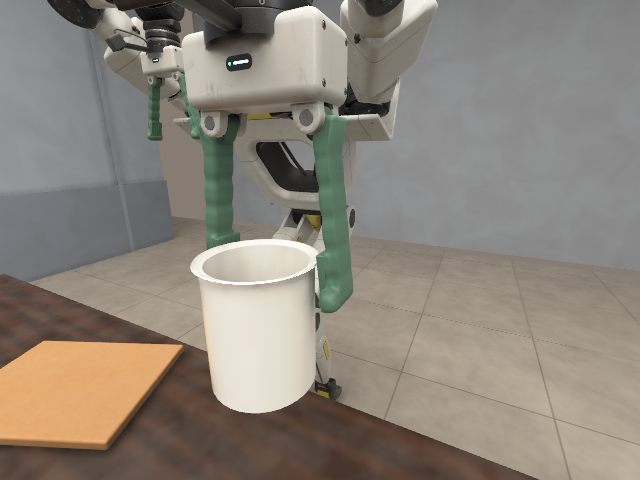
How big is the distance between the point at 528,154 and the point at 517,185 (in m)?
0.284

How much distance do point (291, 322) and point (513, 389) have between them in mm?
1582

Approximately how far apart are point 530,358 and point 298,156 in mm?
3124

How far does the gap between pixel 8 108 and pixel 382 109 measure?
9.884 ft

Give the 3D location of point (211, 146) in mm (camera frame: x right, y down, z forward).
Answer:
(-77, -67, 218)

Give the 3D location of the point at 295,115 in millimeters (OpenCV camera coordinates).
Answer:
(-14, -73, 179)

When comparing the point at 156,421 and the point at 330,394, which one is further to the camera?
the point at 330,394

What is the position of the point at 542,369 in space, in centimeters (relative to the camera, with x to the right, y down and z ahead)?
(107.6, 62.7, 148.1)

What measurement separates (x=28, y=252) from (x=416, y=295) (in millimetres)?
3091

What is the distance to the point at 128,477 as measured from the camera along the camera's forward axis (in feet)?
0.925

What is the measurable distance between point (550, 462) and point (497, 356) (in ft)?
1.870

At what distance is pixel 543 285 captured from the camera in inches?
93.86

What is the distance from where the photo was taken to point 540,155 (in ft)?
9.005

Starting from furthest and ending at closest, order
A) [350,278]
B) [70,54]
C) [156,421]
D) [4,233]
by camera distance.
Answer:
[70,54] > [4,233] > [156,421] > [350,278]

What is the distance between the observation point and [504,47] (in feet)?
8.744

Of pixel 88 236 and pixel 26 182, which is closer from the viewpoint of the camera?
pixel 26 182

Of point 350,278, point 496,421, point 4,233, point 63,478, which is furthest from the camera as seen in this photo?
point 4,233

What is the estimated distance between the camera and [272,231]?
4.011m

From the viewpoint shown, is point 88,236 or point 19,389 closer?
point 19,389

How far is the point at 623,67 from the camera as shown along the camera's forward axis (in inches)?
93.41

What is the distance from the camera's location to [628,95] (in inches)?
94.45

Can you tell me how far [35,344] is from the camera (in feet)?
1.564

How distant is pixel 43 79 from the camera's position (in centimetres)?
246.2
